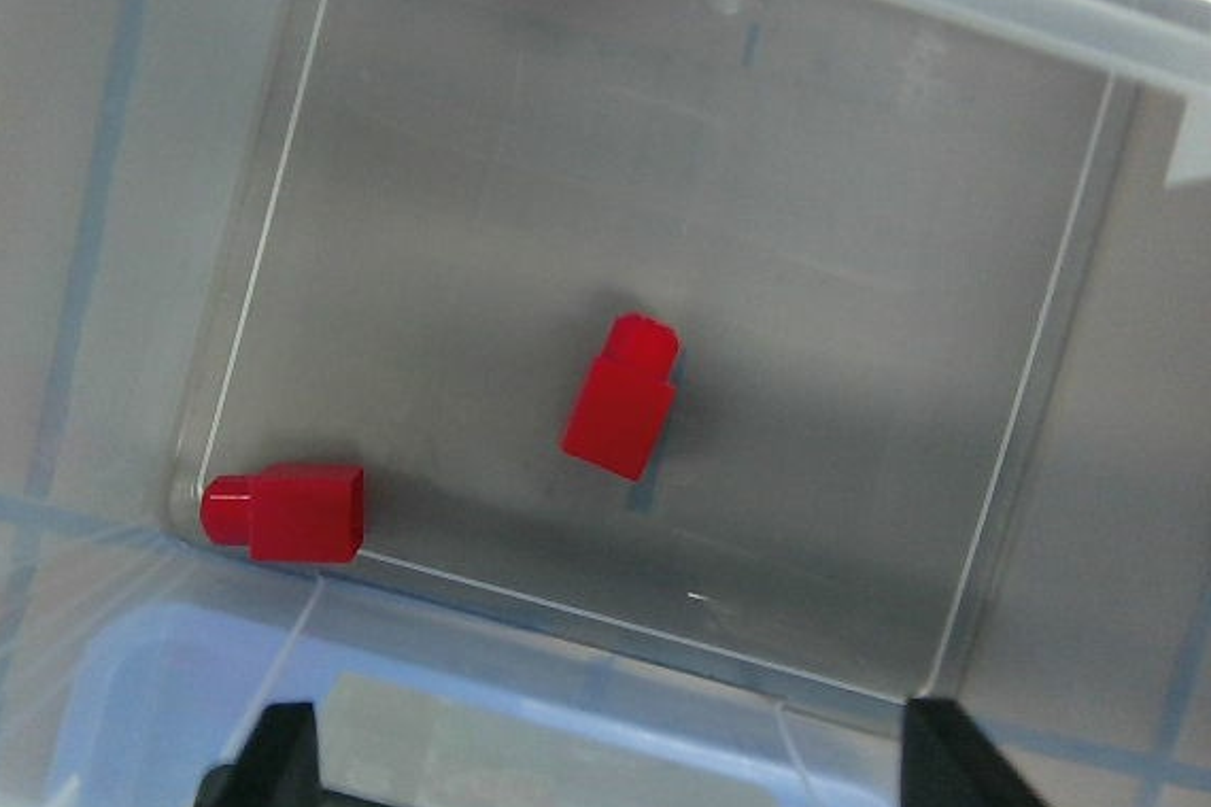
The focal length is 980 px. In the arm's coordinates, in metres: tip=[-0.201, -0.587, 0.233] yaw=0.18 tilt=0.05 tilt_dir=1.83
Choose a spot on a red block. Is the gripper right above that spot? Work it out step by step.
Red block: at (294, 512)
Spot straight below the gripper: (573, 470)
Gap right in the image ≈ -0.102 m
Gap up in the image ≈ -0.008 m
Image right, in the arm's axes = (cos(yaw), sin(yaw)) = (cos(0.18), sin(0.18)) = (0.984, 0.179)
Image up, in the arm's axes = (-sin(yaw), cos(yaw)) = (-0.179, 0.984)
Move = gap right * image right + gap up * image up = -0.102 * (0.984, 0.179) + (-0.008) * (-0.179, 0.984) = (-0.099, -0.026) m
Target = tip + move = (-0.201, -0.587) + (-0.099, -0.026) = (-0.300, -0.613) m
Length of the move = sqrt((-0.099)^2 + (-0.026)^2) = 0.102 m
Lined up (within 0.02 m)? 0.102 >= 0.02, so no
